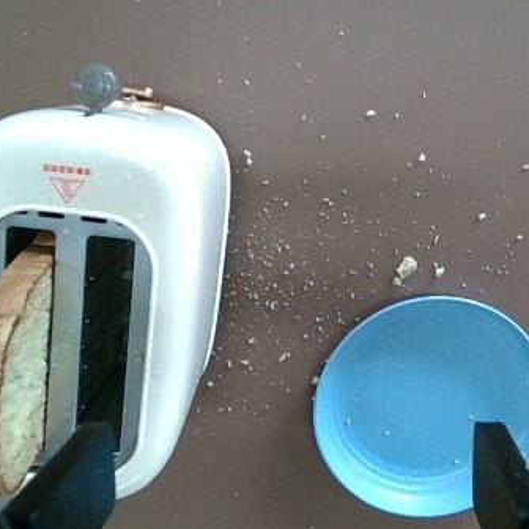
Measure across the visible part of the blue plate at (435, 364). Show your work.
Actual size ~ 19.6 cm
Edges: (339, 478), (520, 329)
Size in the image = sqrt((520 - 339)**2 + (478 - 329)**2) = 234 px
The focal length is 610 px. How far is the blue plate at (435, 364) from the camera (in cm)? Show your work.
Depth = focal length * actual size / size in the image = 610 * 19.6 / 234 = 51.1 cm
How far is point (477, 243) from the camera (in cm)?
50.3
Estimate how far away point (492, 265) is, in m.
0.508
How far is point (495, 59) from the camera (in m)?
0.477
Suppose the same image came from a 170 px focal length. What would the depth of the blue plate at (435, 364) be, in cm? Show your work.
Depth = focal length * actual size / size in the image = 170 * 19.6 / 234 = 14.2 cm
